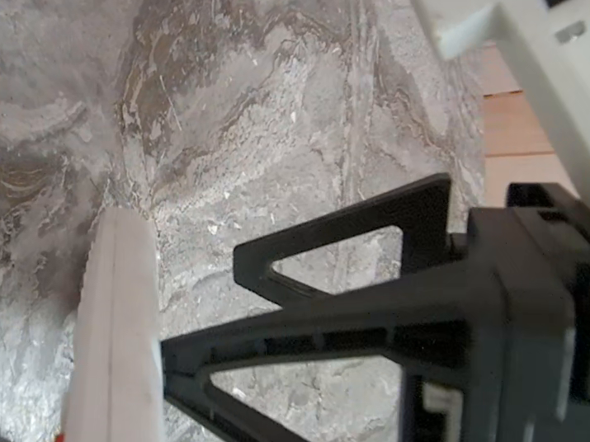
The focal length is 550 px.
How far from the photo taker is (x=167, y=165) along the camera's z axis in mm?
247

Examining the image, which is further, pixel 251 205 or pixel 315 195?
pixel 315 195

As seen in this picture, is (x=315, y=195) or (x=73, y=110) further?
(x=315, y=195)

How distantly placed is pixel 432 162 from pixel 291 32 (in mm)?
247

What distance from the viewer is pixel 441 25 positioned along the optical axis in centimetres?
14.2

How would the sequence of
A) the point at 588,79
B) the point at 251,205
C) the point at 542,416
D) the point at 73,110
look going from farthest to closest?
the point at 251,205 → the point at 73,110 → the point at 588,79 → the point at 542,416

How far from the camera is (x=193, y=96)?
26.2cm

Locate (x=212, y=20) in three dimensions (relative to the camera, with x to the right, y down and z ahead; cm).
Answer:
(-4.1, -9.1, 27.2)

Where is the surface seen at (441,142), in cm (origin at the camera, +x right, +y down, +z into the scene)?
(11.9, -6.5, 56.8)

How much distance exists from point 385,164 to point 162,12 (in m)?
0.25

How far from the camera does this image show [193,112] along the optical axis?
262 mm

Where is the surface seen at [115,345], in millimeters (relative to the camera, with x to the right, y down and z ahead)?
(-35, 23, 105)

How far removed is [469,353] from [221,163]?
0.19m

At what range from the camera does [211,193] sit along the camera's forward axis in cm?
27.7

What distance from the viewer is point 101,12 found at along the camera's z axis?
0.21 meters

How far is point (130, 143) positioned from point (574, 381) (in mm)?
166

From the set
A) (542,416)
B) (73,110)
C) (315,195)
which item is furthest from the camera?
(315,195)

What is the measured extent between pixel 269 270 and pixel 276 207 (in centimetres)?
10.4

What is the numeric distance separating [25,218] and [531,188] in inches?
6.47

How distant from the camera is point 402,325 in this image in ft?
0.40

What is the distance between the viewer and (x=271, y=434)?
0.14m

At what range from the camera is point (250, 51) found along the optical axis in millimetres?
301
